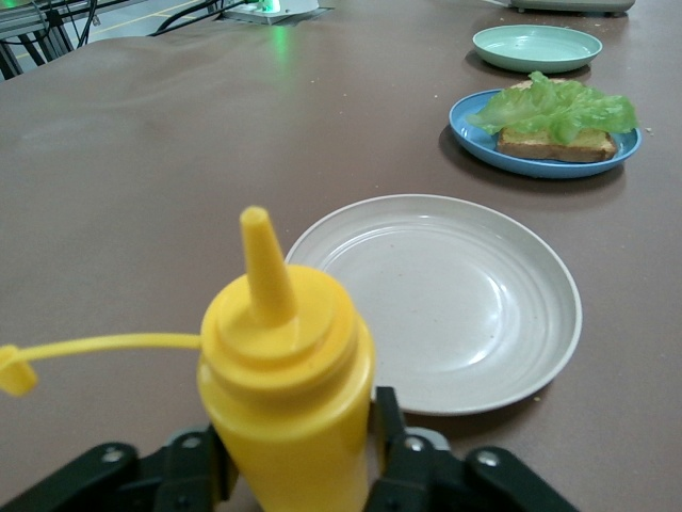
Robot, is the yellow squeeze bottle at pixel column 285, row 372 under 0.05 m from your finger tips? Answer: No
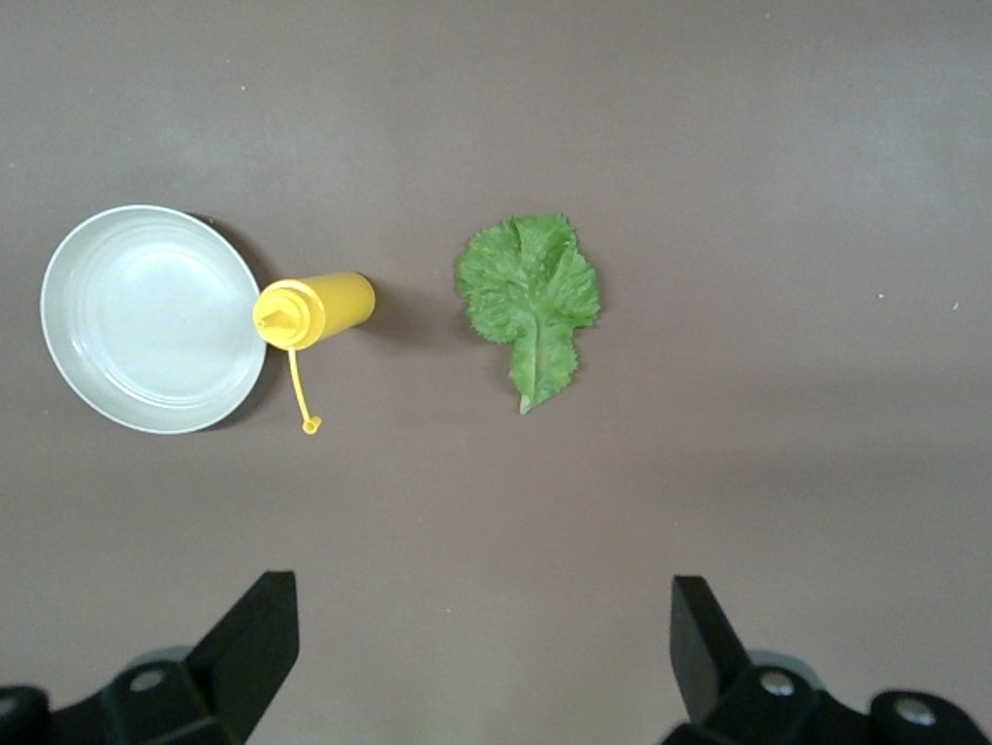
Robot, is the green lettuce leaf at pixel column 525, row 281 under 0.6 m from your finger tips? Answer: Yes
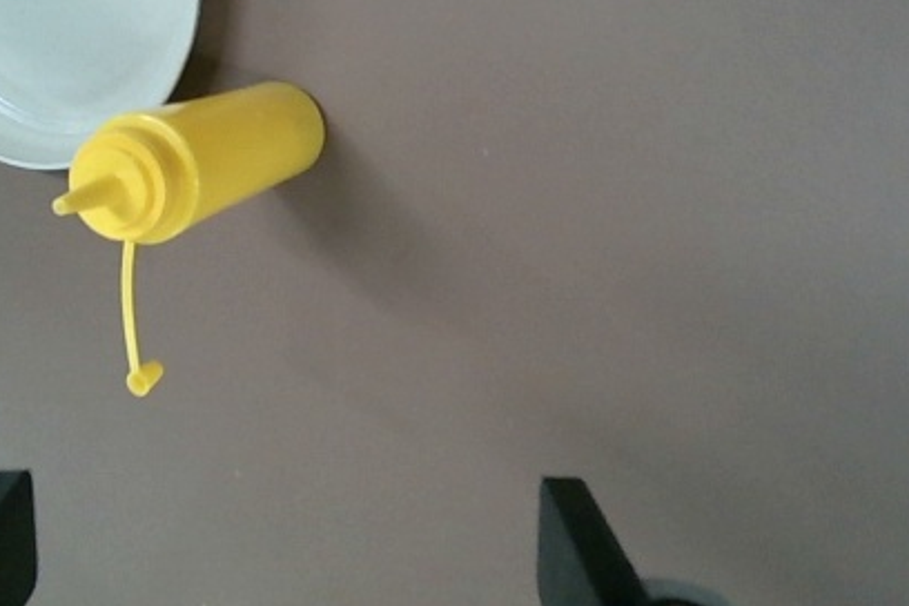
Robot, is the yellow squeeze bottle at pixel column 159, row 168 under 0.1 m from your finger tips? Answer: No
